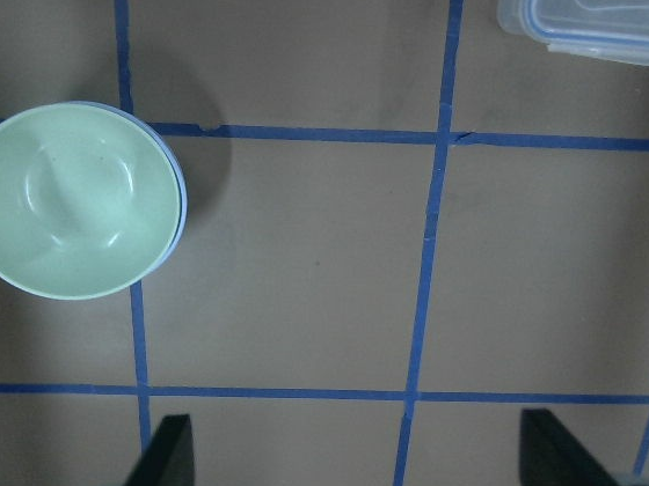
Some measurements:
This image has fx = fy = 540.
Q1. As seen by the hand camera, should the hand move up or down to line up on the green bowl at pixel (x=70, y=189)?
A1. Up

Q2. Is the gripper going to be short of the green bowl even after moving 15 cm in the direction it points? True or false?
A2. True

Q3. Compute the lateral displacement of the green bowl from the center of the fingertips. A rough figure will do.
A3. 20 cm to the left

